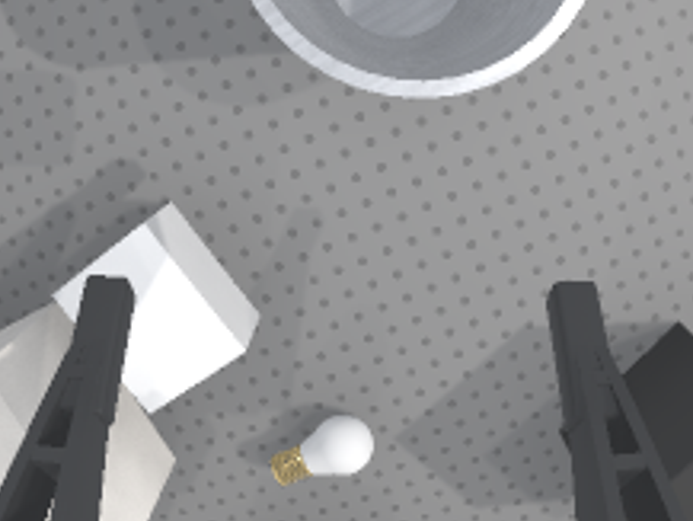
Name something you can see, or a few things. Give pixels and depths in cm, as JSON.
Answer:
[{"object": "block", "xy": [170, 308], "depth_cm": 20.3}, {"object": "bulb", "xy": [327, 452], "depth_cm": 22.7}]

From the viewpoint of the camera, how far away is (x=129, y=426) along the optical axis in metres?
0.23

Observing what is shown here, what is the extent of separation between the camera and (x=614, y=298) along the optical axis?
0.754 ft

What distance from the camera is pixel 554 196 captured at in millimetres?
220

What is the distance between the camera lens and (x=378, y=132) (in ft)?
0.71

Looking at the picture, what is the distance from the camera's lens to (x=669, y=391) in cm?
20.9

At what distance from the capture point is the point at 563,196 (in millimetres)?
220
